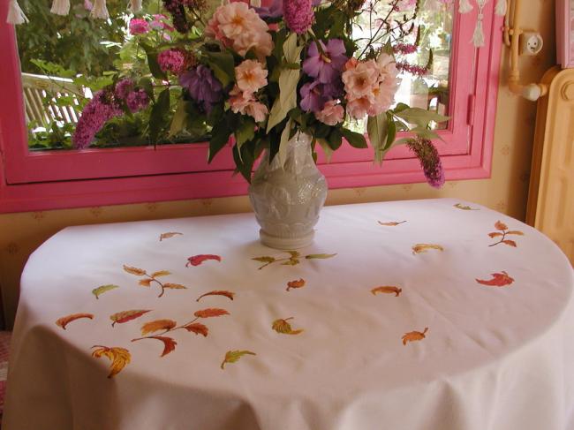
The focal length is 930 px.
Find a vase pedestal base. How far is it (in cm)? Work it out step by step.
Pixel: (286, 241)
Opposite edges: (260, 239), (312, 241)
Span in the image = √((312 − 260)² + (241 − 239)²) = 52 px
Actual span ≈ 11.1 cm
Depth = focal length × actual span ÷ span in the image = 930 × 11.1 ÷ 52 = 198.5 cm
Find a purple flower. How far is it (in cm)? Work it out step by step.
Pixel: (202, 86)
Opposite edges: (189, 71), (215, 102)
Span in the image = √((215 − 189)² + (102 − 71)²) = 40 px
Actual span ≈ 7.8 cm
Depth = focal length × actual span ÷ span in the image = 930 × 7.8 ÷ 40 = 181.3 cm
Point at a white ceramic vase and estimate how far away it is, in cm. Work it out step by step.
Pixel: (288, 196)
Opposite edges: (281, 248), (298, 132)
Span in the image = √((298 − 281)² + (248 − 132)²) = 117 px
Actual span ≈ 24.6 cm
Depth = focal length × actual span ÷ span in the image = 930 × 24.6 ÷ 117 = 195.5 cm
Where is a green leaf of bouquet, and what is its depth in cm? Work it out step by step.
Pixel: (222, 66)
Opposite edges: (214, 52), (230, 82)
Span in the image = √((230 − 214)² + (82 − 52)²) = 34 px
Actual span ≈ 6.4 cm
Depth = focal length × actual span ÷ span in the image = 930 × 6.4 ÷ 34 = 175.1 cm
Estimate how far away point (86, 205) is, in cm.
227.4
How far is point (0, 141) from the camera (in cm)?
218.0
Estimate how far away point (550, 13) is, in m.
2.494
